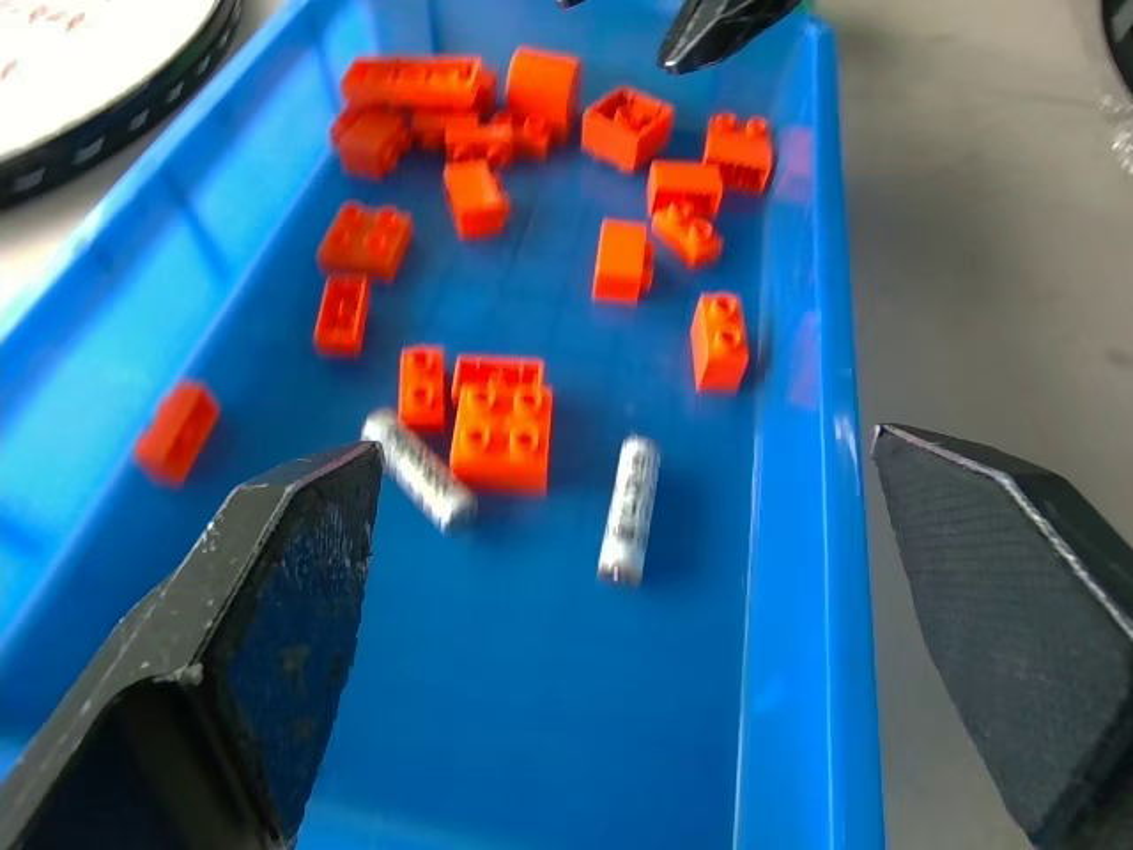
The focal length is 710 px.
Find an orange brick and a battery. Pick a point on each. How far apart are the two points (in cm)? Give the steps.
Orange brick: at (717, 335), depth ≈ 24.0 cm
Battery: at (639, 461), depth ≈ 22.1 cm
Gap across the image ≈ 5.1 cm
Depth gap = 24.0 − 22.1 = 1.9 cm
Total distance = √(gap across the image² + depth gap²) = √(5.1² + 1.9²) = 5.4 cm
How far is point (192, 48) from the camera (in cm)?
35.0
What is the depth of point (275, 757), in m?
0.07
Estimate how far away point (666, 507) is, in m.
0.23
